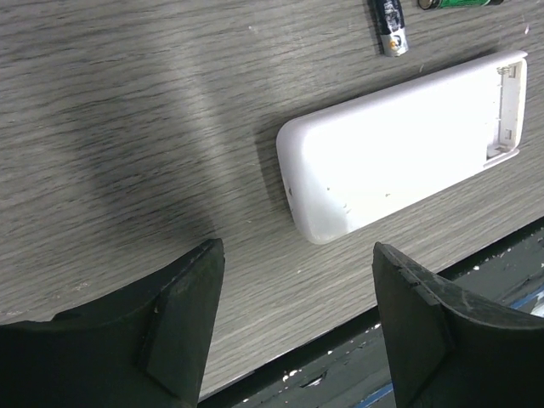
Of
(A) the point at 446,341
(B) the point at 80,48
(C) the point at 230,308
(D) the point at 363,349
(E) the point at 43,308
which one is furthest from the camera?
(D) the point at 363,349

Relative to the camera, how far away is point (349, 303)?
0.20m

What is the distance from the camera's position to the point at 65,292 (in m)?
0.14

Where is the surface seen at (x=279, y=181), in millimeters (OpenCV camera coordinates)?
(3, -10, 157)

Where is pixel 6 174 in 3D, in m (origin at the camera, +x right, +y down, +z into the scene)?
(-0.083, -0.009, 0.121)

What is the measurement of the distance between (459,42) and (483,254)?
0.14 meters

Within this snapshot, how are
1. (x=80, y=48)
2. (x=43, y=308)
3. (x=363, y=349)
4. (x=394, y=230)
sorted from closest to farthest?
(x=80, y=48) < (x=43, y=308) < (x=394, y=230) < (x=363, y=349)

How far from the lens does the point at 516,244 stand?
242 millimetres

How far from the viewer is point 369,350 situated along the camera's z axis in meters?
0.22

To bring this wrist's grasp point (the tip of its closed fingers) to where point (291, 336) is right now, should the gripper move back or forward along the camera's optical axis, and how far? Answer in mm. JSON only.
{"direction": "forward", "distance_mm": 44}

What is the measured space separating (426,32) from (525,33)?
0.221ft

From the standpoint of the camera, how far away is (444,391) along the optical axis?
0.07 m

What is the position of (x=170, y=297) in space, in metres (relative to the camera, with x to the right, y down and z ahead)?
(-0.025, 0.023, 0.093)

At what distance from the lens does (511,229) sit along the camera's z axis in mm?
234

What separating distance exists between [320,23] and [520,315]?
119 mm

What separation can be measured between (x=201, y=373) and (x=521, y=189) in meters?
0.22

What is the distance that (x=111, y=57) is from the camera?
0.392ft

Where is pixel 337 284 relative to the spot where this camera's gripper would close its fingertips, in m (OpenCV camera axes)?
(0.025, 0.024, 0.043)

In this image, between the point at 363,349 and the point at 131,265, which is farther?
the point at 363,349

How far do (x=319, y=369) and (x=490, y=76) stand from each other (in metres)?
0.18

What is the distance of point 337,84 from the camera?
15.0 centimetres

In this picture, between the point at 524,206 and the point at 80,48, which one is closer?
the point at 80,48

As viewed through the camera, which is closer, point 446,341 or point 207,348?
point 446,341

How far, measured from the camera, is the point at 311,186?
14.2 centimetres

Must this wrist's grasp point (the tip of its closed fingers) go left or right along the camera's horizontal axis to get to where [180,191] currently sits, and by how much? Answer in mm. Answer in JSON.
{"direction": "left", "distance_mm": 44}

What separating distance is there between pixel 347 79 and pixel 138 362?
0.13 meters

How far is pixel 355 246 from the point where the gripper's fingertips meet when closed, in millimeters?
51
